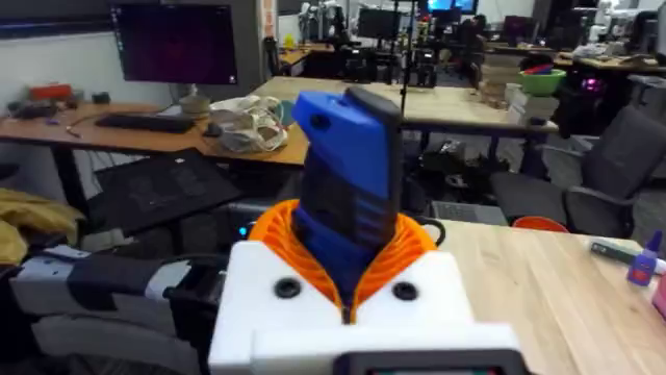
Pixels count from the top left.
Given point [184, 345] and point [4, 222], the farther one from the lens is point [4, 222].
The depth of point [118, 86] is 7.7 ft.
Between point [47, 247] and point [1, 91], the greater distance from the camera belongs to point [1, 91].
